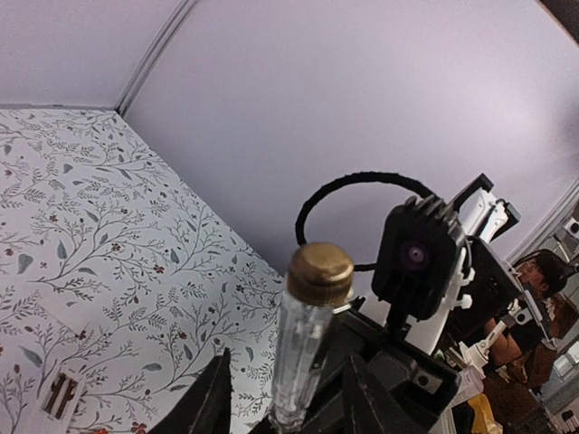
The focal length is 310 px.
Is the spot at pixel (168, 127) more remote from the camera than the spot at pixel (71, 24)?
yes
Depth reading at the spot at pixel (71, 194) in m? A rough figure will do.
0.41 m
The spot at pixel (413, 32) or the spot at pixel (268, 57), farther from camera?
the spot at pixel (268, 57)
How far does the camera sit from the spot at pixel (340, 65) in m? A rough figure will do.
0.62 m
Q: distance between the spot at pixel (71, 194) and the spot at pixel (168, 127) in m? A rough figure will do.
0.39 m
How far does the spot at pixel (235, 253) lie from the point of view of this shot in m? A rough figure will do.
0.63 m
